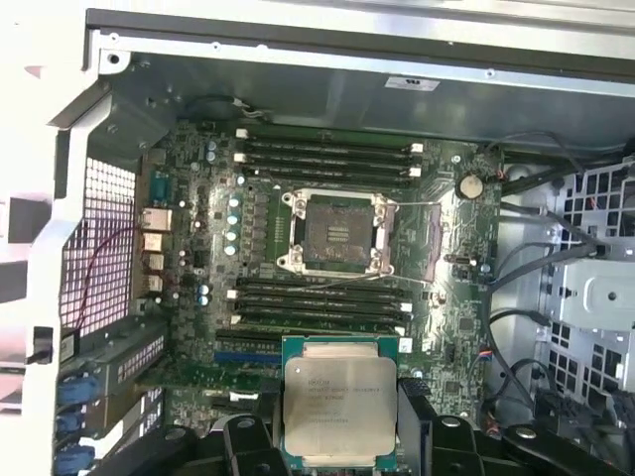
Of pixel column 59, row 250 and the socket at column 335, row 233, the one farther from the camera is the socket at column 335, row 233.
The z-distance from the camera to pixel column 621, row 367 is 284 mm.
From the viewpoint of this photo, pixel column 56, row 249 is 193 mm away.
